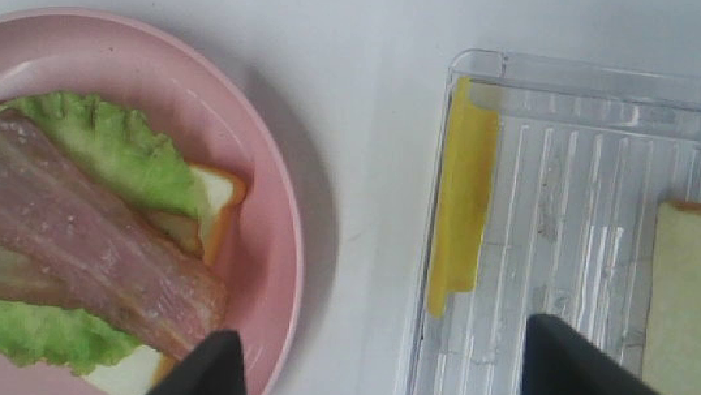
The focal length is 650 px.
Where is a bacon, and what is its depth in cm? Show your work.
Position in the image: (20, 190)
Endpoints: (51, 276), (116, 197)
Size in the image = sqrt((116 - 51)^2 + (276 - 197)^2) = 102 px
Physical size ≈ 4.3 cm
Distance = focal length * physical size / size in the image = 650 * 4.3 / 102 = 27.4 cm
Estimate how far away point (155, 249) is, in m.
0.267
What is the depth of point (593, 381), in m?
0.092
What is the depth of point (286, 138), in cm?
29.9
